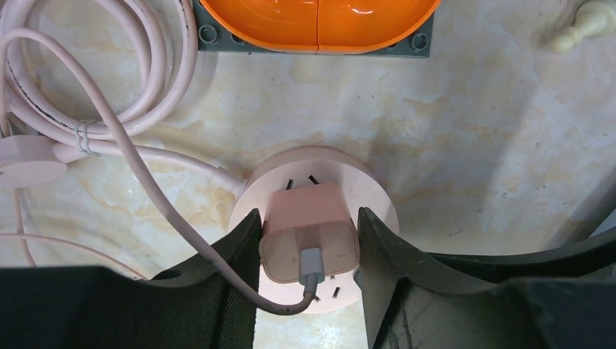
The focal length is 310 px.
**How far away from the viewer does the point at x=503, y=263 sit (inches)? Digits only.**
6.2

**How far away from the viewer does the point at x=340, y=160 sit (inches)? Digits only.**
6.8

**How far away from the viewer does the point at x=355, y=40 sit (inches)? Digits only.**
6.0

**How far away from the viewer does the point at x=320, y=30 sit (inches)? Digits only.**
6.0

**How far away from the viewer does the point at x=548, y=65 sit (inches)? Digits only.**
7.4

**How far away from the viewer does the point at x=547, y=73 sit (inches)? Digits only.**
7.5

